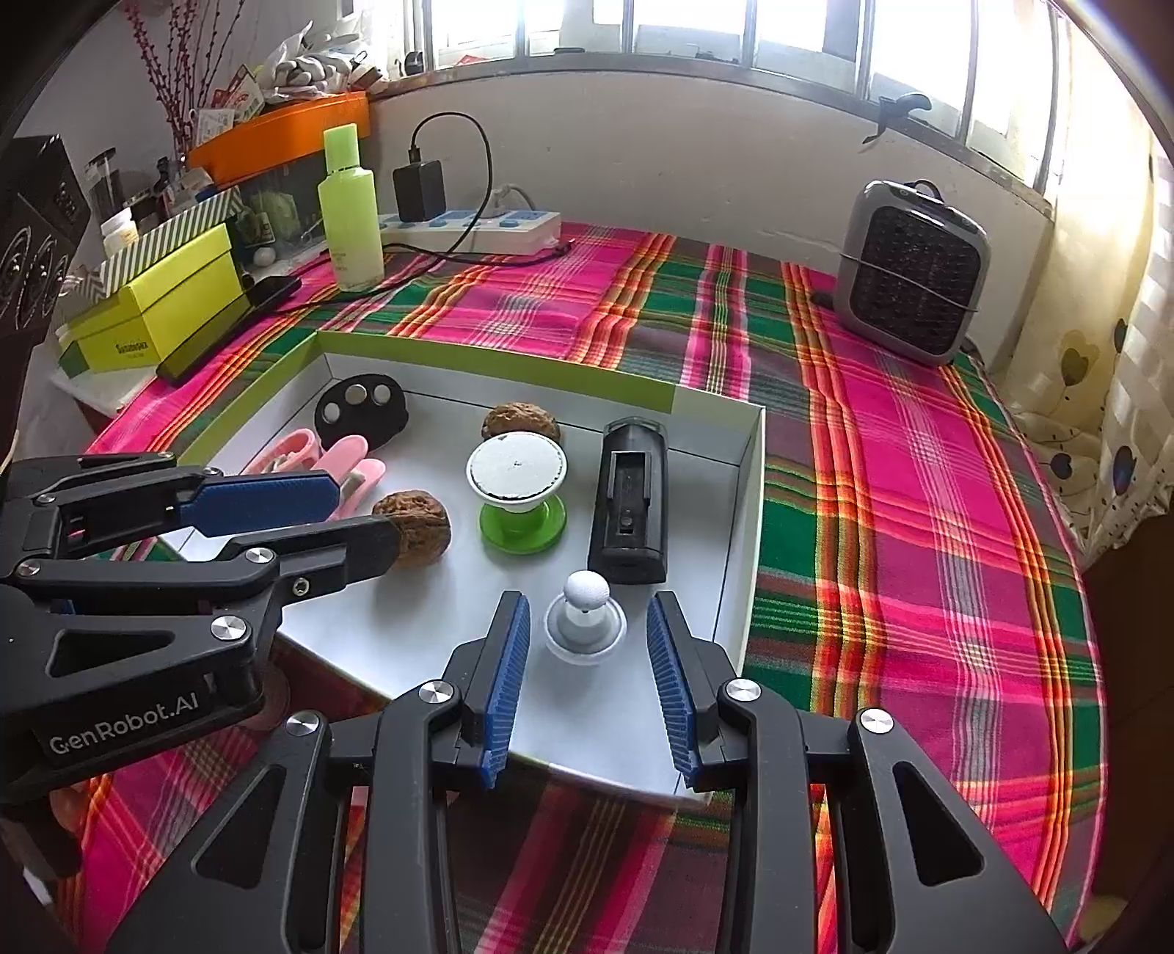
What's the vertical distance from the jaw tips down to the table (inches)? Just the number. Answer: 0.7
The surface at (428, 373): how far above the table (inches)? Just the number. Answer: 0.6
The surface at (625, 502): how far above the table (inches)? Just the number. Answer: 0.8
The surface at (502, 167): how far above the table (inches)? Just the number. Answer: 2.2
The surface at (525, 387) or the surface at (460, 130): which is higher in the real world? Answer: surface at (460, 130)
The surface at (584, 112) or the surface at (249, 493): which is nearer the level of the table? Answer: surface at (249, 493)
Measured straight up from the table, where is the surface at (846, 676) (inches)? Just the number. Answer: 0.0
